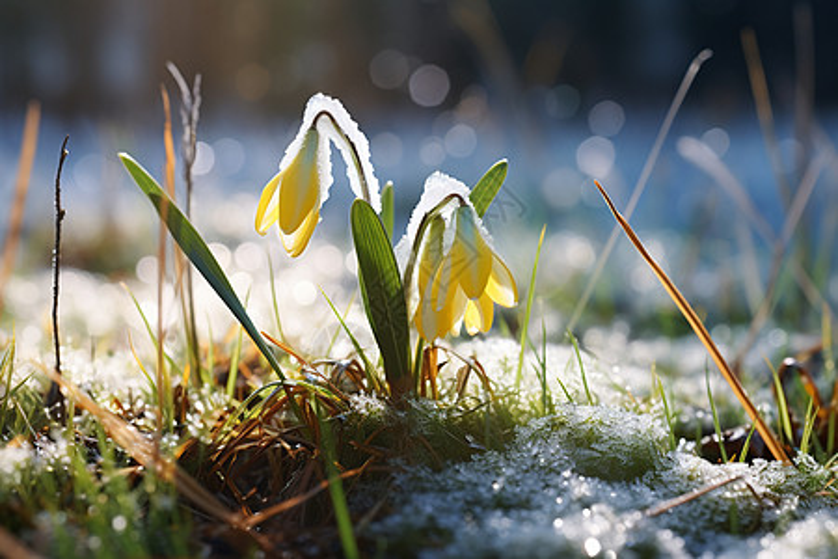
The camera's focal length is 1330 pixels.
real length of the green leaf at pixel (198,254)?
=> 3.0 inches
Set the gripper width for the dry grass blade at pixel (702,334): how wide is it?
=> 0.1 inches
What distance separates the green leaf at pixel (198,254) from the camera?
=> 14.3 inches
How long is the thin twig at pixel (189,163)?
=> 3.8 inches
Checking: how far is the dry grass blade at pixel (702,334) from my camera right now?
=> 14.5 inches
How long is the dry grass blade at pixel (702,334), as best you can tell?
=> 3.7 inches
